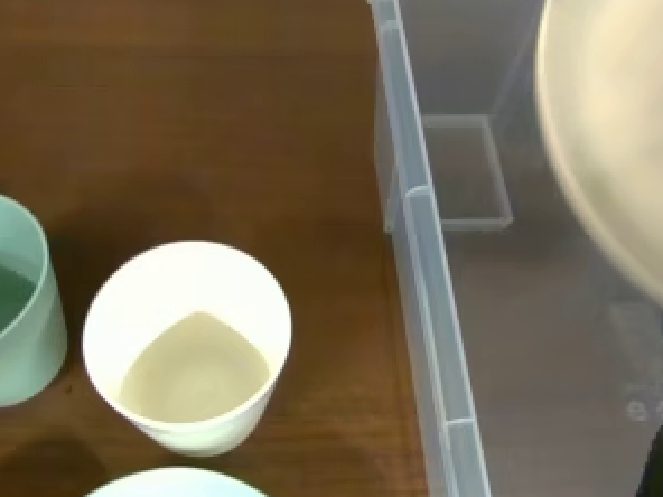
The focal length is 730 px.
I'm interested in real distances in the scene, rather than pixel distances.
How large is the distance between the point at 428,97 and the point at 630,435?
0.21 metres

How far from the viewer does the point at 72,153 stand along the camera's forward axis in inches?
16.36

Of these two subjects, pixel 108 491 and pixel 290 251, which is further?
pixel 290 251

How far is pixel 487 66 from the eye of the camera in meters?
0.41

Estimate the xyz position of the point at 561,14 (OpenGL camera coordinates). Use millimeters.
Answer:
(89, 91, -281)

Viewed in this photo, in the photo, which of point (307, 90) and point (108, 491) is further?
point (307, 90)

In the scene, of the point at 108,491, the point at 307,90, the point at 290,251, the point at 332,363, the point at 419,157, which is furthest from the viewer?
the point at 307,90

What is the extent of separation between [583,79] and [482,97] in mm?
137

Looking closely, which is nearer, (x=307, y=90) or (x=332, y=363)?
(x=332, y=363)

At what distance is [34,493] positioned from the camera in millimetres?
322

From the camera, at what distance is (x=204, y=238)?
0.39 metres

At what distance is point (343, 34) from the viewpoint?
480mm

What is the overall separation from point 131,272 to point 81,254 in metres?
0.11

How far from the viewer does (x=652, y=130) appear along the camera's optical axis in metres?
0.30

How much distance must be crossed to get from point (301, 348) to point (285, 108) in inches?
6.17

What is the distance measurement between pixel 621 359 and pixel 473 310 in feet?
0.25

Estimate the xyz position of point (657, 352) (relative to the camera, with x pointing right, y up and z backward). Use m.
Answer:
(0.165, -0.052, -0.378)

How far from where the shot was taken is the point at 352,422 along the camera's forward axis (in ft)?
1.15

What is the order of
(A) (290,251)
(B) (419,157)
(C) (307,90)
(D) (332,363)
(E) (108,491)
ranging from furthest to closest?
(C) (307,90)
(A) (290,251)
(D) (332,363)
(E) (108,491)
(B) (419,157)

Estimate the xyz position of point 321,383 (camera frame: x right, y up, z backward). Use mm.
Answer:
(-5, -66, -359)

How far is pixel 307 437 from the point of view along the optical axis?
345mm

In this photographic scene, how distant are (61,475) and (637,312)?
0.972 feet

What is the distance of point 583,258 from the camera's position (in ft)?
1.32
